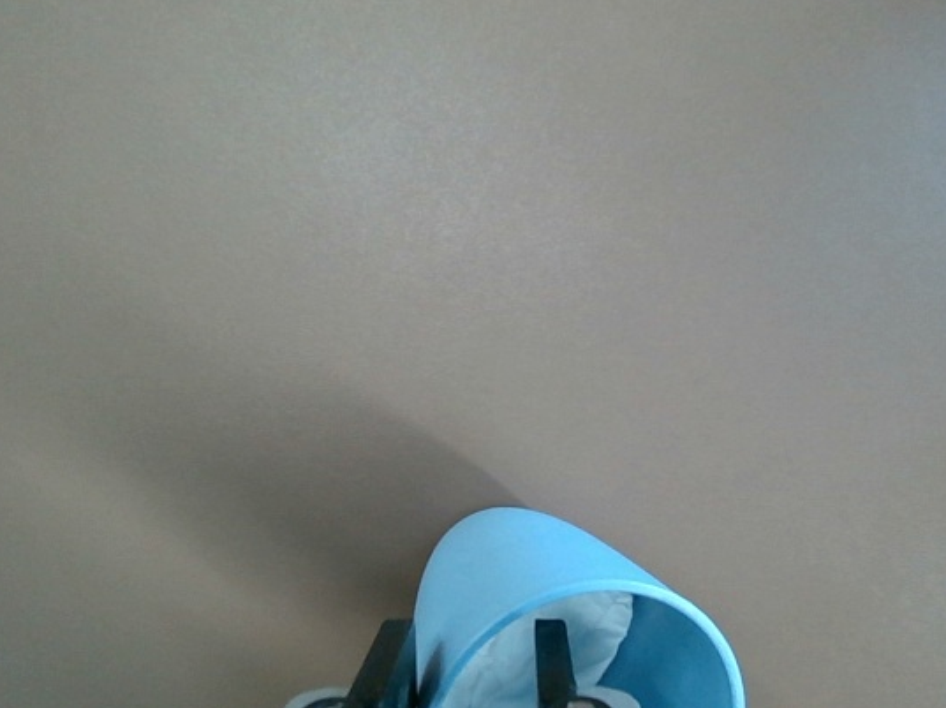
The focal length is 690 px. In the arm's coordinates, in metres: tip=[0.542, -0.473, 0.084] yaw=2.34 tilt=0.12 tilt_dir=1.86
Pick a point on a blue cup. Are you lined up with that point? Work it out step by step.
Blue cup: at (504, 562)
Where the gripper would land: (463, 534)
Offset right in the picture ≈ 0.009 m
Offset up in the picture ≈ 0.019 m (as if seen from straight overhead; perspective puts the point's pixel below the landing spot)
Picture right, in the arm's axes = (cos(yaw), sin(yaw)) = (cos(2.34), sin(2.34)) = (-0.696, 0.718)
Picture up, in the arm's axes = (-sin(yaw), cos(yaw)) = (-0.718, -0.696)
Move = offset right × picture right + offset up × picture up = 0.009 × (-0.696, 0.718) + 0.019 × (-0.718, -0.696) = (-0.020, -0.007) m
New position = tip + move = (0.542, -0.473) + (-0.020, -0.007) = (0.522, -0.480) m
Length of the move = √((-0.020)² + (-0.007)²) = 0.021 m
Lined up (within 0.02 m)? 0.021 ≥ 0.02, so no
